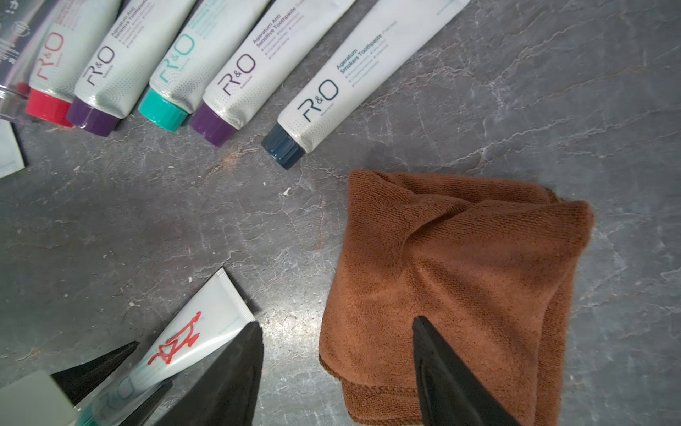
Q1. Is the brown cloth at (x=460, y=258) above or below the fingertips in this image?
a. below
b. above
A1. b.

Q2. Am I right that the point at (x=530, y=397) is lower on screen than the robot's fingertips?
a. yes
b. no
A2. a.

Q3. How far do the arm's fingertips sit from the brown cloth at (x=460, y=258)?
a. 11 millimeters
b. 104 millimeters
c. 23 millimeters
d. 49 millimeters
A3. b.

